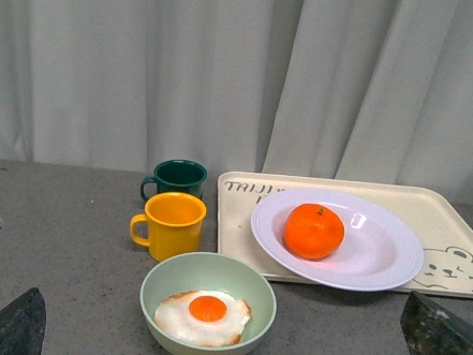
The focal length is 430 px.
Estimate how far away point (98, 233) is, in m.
0.604
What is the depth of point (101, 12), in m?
0.621
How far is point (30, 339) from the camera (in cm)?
9.0
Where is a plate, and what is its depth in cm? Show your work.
Position in the image: (380, 254)
Endpoints: (251, 216), (423, 262)
Apparent size = √((423 - 251)² + (262 - 216)²) = 178 px
Real size ≈ 22.8 cm
Depth = focal length · real size / apparent size = 430 · 22.8 / 178 = 55.1 cm
